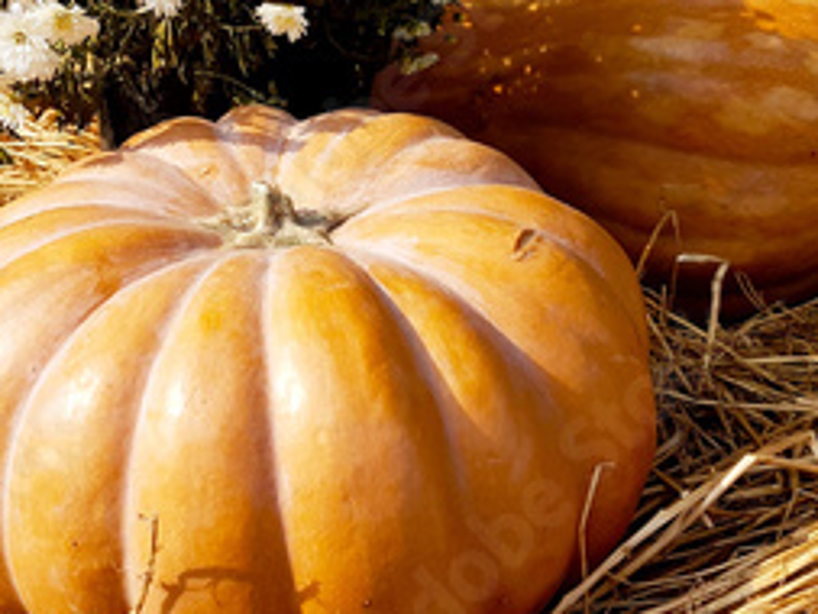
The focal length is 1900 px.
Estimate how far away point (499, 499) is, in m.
0.857
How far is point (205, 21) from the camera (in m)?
1.058
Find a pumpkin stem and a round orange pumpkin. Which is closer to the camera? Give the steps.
Pumpkin stem: at (273, 221), depth ≈ 93.3 cm
Round orange pumpkin: at (276, 399), depth ≈ 84.3 cm
Comparison: 84.3 < 93.3
Answer: round orange pumpkin
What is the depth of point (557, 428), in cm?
88.4
